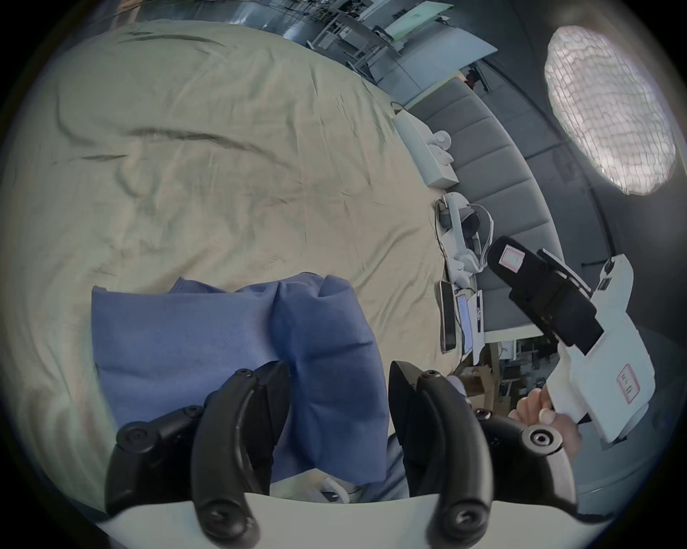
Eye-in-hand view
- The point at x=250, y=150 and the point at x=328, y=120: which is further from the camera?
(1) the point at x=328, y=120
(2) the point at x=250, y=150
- (1) the point at x=328, y=120
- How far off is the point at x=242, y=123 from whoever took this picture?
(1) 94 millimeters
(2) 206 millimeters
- (2) 206 millimeters
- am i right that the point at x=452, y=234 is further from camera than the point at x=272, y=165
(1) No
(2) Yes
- (2) Yes
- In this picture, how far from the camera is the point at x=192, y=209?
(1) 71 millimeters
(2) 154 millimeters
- (2) 154 millimeters
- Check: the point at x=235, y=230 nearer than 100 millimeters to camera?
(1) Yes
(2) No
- (2) No
